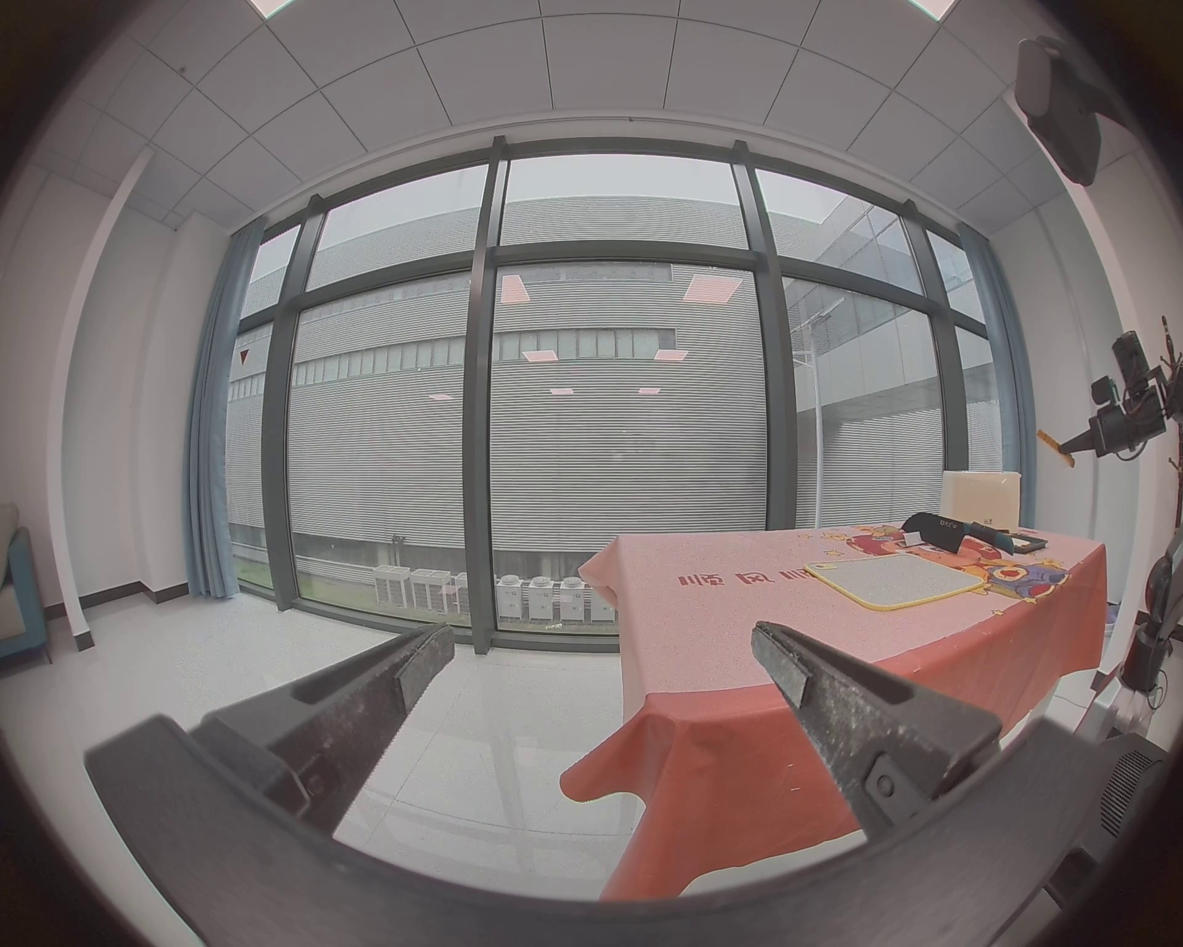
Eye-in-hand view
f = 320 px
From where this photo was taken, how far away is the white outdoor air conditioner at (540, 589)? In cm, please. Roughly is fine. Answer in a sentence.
The z-distance from the camera to the white outdoor air conditioner at (540, 589) is 156 cm.
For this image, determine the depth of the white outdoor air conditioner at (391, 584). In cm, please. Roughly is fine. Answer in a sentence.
The estimated depth of the white outdoor air conditioner at (391, 584) from the camera is 158 cm.
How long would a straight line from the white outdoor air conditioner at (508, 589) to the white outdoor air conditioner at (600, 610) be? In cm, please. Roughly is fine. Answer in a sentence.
The white outdoor air conditioner at (508, 589) and the white outdoor air conditioner at (600, 610) are 48 cm apart.
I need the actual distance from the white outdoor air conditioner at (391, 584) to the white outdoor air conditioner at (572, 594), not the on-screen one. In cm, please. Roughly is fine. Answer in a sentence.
The white outdoor air conditioner at (391, 584) and the white outdoor air conditioner at (572, 594) are 102 cm apart.
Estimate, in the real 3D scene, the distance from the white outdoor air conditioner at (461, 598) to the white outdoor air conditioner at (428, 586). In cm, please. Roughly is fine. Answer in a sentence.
The vector from the white outdoor air conditioner at (461, 598) to the white outdoor air conditioner at (428, 586) has a length of 20 cm.
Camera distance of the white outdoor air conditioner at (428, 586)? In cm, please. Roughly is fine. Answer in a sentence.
The white outdoor air conditioner at (428, 586) has a depth from the camera of 157 cm.
